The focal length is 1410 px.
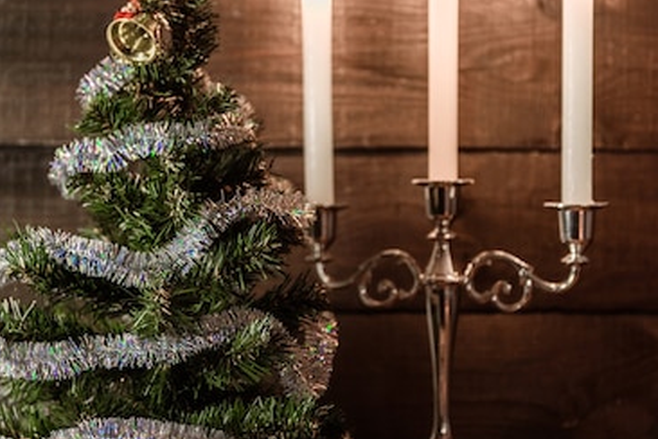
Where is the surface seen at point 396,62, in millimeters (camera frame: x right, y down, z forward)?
(59, -137, 1228)

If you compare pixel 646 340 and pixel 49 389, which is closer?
pixel 49 389

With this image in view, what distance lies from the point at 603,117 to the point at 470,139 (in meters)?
0.12

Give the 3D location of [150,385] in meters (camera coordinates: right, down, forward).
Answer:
(-0.12, 0.11, 0.97)

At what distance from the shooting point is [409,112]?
1227 mm

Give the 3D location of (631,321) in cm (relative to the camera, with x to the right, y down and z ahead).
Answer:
(26, 9, 122)

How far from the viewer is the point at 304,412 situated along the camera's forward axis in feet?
3.15

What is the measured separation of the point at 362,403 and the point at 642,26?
408mm

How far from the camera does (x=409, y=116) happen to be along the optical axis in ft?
4.03

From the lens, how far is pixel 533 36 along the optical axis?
48.1 inches

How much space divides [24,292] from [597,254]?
19.5 inches

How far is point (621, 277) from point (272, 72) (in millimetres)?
351

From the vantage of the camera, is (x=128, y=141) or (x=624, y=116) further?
(x=624, y=116)

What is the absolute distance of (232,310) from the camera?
0.97 m

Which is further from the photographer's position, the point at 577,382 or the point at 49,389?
the point at 577,382

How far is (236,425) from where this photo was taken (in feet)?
3.13

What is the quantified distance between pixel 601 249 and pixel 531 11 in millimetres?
215

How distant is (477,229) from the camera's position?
1222 mm

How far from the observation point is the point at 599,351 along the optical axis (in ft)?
3.99

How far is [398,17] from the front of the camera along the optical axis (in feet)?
4.03
